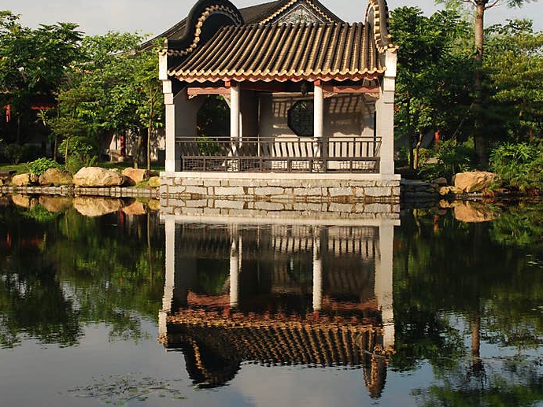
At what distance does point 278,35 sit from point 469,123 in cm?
876

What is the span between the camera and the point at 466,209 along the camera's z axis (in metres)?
20.4

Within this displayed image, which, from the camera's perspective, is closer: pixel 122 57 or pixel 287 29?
pixel 287 29

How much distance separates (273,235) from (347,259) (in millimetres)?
2946

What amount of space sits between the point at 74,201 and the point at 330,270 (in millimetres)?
14379

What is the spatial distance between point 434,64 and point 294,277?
65.4ft

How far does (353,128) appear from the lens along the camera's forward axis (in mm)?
24098

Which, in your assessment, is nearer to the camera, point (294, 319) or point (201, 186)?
point (294, 319)

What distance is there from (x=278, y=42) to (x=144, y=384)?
1898 cm

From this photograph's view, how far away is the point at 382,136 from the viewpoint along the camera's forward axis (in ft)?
67.2

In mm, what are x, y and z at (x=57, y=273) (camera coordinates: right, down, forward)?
(-2723, 892, 10051)

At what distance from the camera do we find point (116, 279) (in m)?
9.61

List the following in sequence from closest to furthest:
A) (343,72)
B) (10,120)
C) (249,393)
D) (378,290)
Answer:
(249,393), (378,290), (343,72), (10,120)

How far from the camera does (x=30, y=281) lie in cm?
944

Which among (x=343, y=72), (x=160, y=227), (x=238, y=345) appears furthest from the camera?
(x=343, y=72)

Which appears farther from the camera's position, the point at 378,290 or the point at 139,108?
the point at 139,108

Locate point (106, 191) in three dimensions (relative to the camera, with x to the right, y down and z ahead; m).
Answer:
(-5.39, -0.39, 25.85)

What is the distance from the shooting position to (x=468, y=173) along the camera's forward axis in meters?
24.4

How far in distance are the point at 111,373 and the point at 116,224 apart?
10597mm

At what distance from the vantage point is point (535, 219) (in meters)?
17.4

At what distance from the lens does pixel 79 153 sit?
30.8 metres

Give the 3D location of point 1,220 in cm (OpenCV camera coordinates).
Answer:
(-590, 36, 1720)

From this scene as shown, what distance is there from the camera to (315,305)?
8048 mm
